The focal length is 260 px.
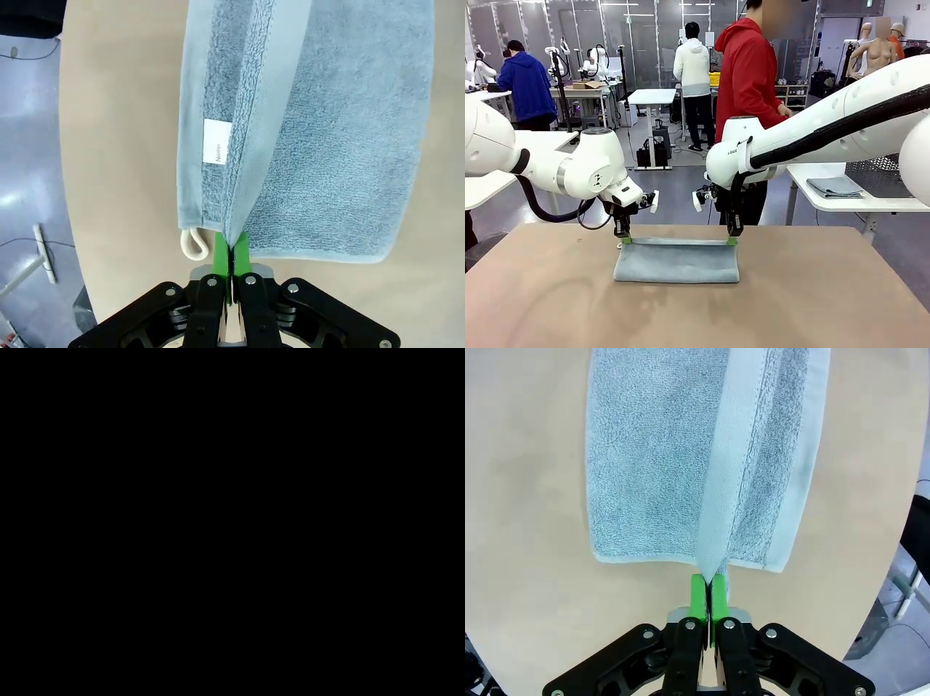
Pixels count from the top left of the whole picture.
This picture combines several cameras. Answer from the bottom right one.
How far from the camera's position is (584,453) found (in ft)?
0.627

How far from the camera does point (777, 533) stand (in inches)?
8.32

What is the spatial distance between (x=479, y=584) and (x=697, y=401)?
34.0 centimetres

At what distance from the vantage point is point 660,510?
20.7 centimetres

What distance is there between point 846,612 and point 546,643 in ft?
1.213

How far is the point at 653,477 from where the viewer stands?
19.7 centimetres

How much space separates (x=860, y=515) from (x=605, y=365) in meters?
0.245

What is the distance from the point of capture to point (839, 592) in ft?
0.778

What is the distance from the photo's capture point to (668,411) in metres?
0.178

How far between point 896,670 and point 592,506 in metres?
2.697

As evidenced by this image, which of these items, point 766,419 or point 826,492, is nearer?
point 766,419

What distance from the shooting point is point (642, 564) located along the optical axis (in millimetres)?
228

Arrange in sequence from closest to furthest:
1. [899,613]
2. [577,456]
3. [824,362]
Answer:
[824,362] → [577,456] → [899,613]

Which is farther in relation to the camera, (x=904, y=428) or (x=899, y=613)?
(x=899, y=613)

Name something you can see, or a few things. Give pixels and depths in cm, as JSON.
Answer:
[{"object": "towel", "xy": [653, 471], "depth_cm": 19.5}]

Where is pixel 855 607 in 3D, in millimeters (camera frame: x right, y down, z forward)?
(173, 87, 246)

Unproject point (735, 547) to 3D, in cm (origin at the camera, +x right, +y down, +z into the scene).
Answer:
(3.1, 1.6, 21.7)

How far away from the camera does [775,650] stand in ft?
0.313
